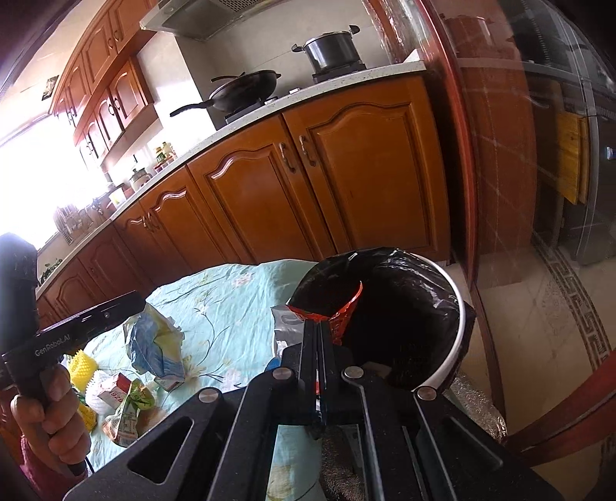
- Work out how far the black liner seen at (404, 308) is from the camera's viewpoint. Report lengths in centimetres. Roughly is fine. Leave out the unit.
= 29
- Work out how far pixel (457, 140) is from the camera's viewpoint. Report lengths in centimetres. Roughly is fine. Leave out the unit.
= 57
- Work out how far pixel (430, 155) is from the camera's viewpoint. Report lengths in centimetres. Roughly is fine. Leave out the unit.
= 61
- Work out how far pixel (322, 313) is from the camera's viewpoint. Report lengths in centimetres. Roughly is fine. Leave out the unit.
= 30
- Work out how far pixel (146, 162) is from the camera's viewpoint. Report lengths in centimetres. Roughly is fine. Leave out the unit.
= 141
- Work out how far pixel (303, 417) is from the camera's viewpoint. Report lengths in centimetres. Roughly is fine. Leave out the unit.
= 7
